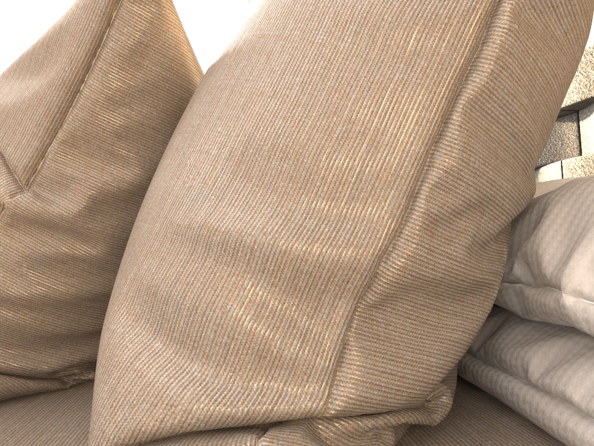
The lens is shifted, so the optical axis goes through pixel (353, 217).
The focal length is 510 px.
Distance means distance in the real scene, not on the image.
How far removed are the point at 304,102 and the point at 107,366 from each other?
20cm

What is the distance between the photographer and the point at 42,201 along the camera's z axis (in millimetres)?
456

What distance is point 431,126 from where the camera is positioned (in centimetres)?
30

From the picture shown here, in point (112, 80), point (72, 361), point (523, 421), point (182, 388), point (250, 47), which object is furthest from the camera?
point (72, 361)

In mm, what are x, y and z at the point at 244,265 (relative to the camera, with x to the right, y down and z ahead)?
(-63, 27, 297)

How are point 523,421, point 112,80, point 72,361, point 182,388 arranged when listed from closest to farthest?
point 182,388, point 523,421, point 112,80, point 72,361

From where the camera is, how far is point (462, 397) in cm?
43

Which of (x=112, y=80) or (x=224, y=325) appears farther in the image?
(x=112, y=80)

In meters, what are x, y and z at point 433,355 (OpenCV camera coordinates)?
(0.05, 0.09, 0.32)

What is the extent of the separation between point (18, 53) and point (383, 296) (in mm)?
3300

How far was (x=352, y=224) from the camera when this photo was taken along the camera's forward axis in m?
0.30

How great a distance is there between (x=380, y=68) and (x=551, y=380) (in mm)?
225

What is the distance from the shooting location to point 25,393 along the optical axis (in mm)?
510

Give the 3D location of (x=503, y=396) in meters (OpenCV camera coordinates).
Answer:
(0.11, 0.13, 0.38)

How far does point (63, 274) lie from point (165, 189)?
22cm

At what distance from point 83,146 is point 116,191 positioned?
48 millimetres

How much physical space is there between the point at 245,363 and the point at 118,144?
11.0 inches

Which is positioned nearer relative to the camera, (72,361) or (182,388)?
(182,388)

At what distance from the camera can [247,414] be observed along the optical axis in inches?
10.9

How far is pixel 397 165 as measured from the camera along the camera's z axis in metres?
0.30

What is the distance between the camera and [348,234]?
0.29 m

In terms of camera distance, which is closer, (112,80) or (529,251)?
(529,251)

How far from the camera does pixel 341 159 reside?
300 millimetres
